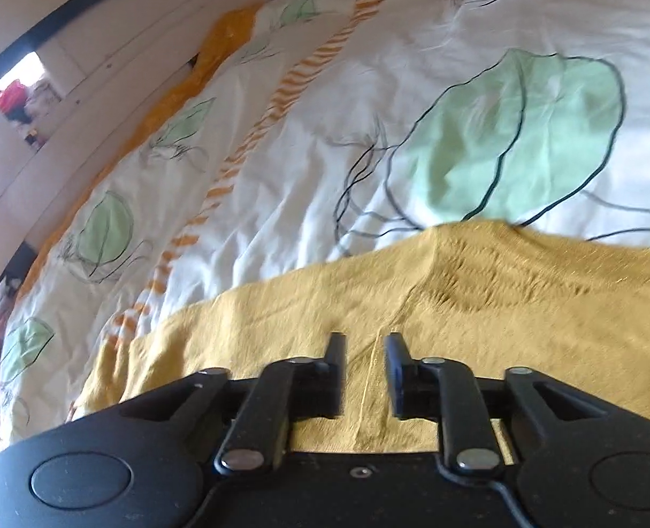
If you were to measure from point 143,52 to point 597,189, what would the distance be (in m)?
1.119

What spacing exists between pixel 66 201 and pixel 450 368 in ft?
3.168

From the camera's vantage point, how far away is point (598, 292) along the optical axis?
17.2 centimetres

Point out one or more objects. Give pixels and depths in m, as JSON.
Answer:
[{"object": "sweater", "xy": [545, 318], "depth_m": 0.184}]

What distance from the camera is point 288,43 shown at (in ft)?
2.658

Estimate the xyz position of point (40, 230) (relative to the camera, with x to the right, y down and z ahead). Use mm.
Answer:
(-659, -68, 750)

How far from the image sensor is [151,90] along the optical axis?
0.935 meters

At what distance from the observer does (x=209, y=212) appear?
21.25 inches

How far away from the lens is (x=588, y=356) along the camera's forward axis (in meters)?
0.155

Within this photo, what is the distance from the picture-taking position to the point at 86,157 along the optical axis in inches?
32.38

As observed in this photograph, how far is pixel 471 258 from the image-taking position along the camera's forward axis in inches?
9.64

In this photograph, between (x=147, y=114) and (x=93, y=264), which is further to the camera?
(x=147, y=114)

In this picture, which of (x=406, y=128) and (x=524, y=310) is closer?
(x=524, y=310)

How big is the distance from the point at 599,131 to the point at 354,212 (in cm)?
22.2

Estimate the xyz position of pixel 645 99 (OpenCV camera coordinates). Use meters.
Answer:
(0.246, -0.127, 0.216)

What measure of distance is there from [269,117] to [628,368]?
640 mm

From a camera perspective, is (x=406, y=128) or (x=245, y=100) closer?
(x=406, y=128)

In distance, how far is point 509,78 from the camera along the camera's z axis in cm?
35.6
